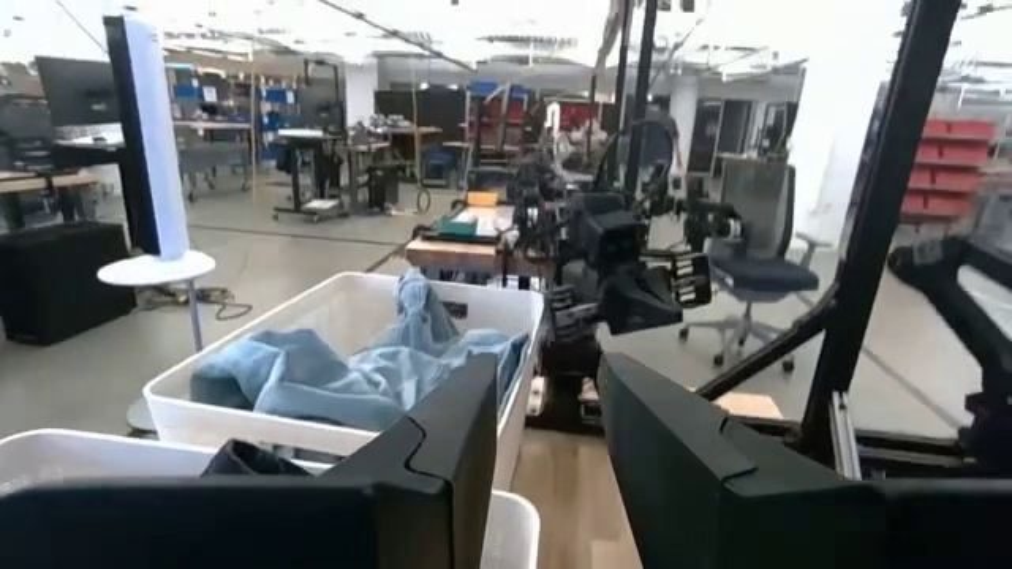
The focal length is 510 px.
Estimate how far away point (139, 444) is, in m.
0.396
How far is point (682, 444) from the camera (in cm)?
6.8
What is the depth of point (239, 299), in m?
3.228
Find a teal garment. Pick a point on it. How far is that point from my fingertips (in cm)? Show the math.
Where the fingertips would meet: pixel (557, 379), depth ≈ 11.0 cm
Teal garment: pixel (279, 373), depth ≈ 42.8 cm
Forward = object depth − fingertip depth = 42.8 − 11.0 = 31.8 cm
Right of the fingertips ≈ -20.4 cm
Down from the fingertips ≈ 5.2 cm
Straight-line distance = √(forward² + right² + down²) = √(31.8² + (-20.4)² + 5.2²) = 38.1 cm
